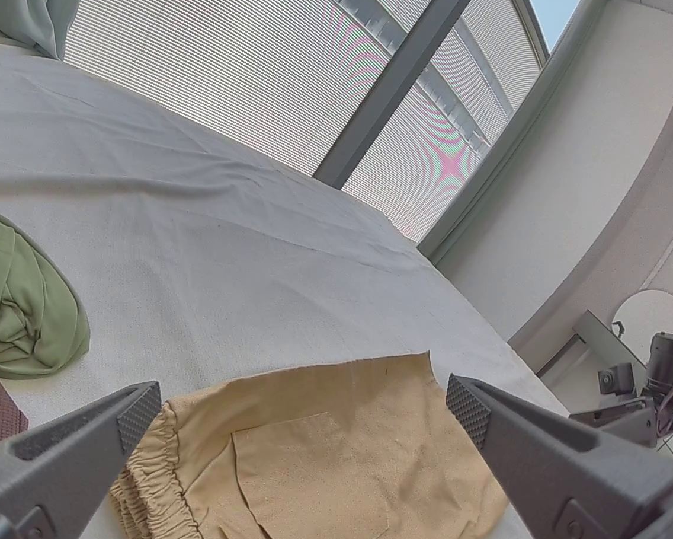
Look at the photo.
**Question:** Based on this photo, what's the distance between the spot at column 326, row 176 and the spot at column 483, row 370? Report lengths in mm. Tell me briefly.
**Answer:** The spot at column 326, row 176 and the spot at column 483, row 370 are 1127 millimetres apart.

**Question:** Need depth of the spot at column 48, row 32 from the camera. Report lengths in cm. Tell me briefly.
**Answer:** The spot at column 48, row 32 lies at roughly 47.1 centimetres from the camera.

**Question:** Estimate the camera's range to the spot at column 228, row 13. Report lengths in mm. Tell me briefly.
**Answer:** The spot at column 228, row 13 is at a depth of 811 millimetres.

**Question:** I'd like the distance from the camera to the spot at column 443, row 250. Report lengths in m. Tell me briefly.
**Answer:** In this image, the depth of the spot at column 443, row 250 is roughly 2.142 metres.

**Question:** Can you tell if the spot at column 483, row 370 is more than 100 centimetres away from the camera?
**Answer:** no

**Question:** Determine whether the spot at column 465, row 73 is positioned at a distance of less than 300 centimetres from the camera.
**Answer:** yes

